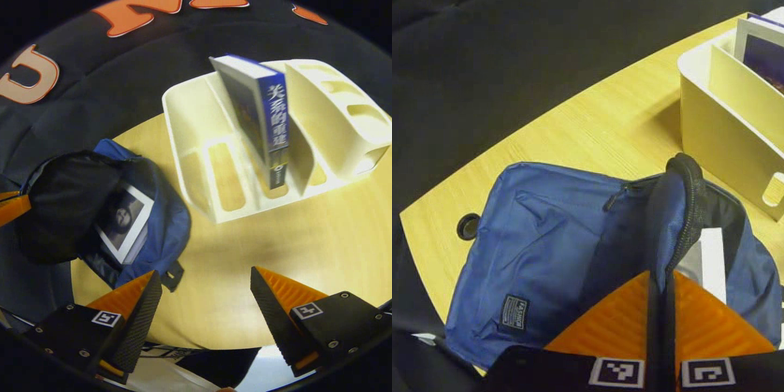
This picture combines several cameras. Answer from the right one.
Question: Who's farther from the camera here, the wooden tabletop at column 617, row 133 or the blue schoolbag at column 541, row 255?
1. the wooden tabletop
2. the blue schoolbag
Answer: 1.

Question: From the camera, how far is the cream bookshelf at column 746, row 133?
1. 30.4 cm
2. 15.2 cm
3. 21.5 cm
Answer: 1.

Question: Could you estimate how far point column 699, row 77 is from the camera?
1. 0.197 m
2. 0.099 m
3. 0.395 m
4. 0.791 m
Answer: 3.

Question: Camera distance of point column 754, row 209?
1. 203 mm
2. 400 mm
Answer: 2.

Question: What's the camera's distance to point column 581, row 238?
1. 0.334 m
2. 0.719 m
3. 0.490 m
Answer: 1.

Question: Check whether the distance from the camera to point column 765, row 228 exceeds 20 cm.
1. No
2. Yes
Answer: 2.

